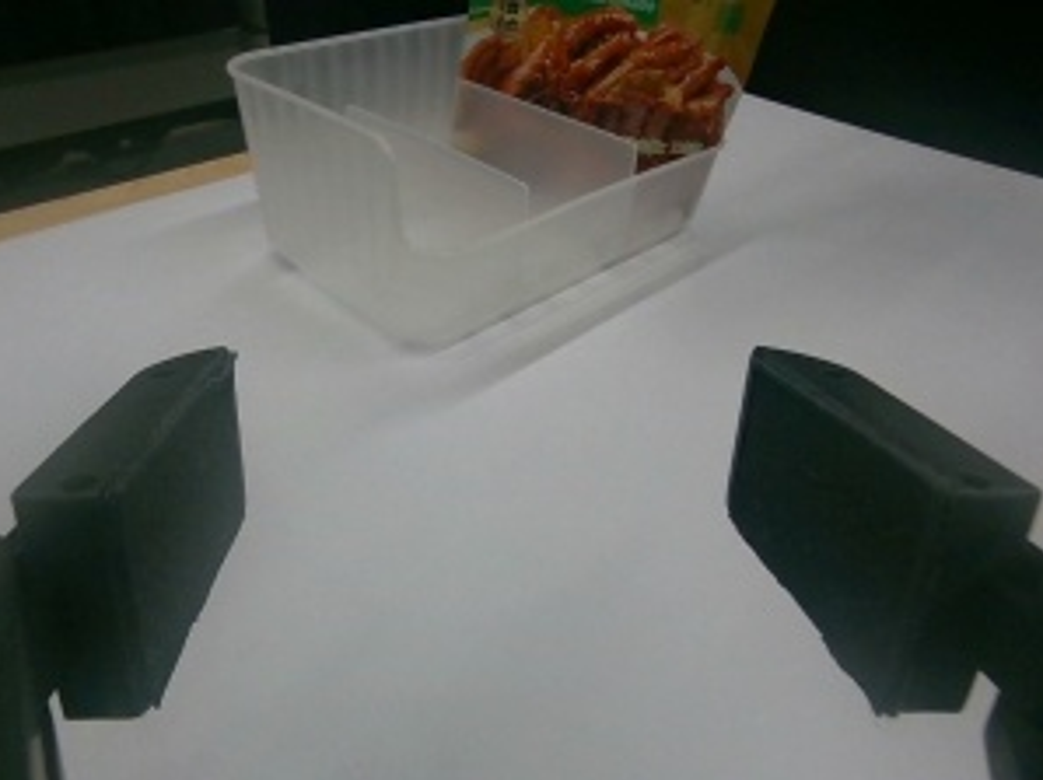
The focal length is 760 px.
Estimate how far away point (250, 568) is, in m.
0.236
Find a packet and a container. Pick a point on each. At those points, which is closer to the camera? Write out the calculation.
Packet: pixel (635, 64), depth ≈ 38.8 cm
Container: pixel (453, 201), depth ≈ 34.8 cm
Depths: 34.8 < 38.8
Closer: container
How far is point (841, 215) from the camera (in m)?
0.473
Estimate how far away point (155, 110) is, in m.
1.696
